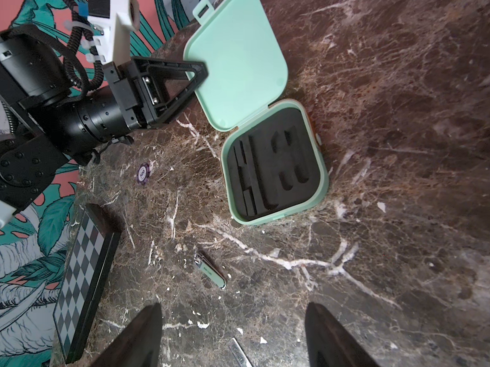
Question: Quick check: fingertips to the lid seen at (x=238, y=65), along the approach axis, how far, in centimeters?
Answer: 19.5 cm or so.

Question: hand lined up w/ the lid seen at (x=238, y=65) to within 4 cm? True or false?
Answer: false

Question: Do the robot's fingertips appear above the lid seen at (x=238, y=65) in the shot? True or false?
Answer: False.

